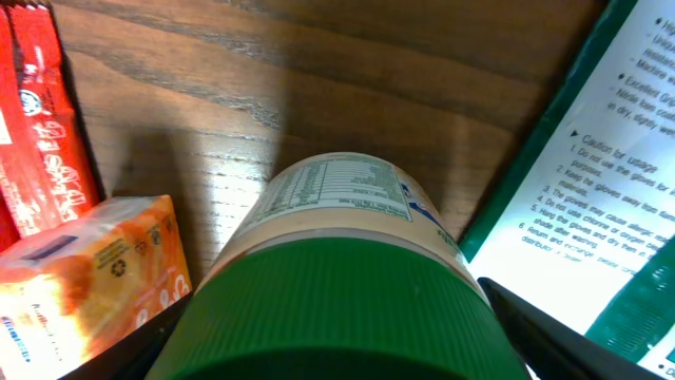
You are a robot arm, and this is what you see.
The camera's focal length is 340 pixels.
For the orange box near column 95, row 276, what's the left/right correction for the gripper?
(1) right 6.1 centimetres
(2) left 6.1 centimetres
(2)
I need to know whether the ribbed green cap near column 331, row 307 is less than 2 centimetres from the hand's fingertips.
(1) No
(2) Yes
(1)
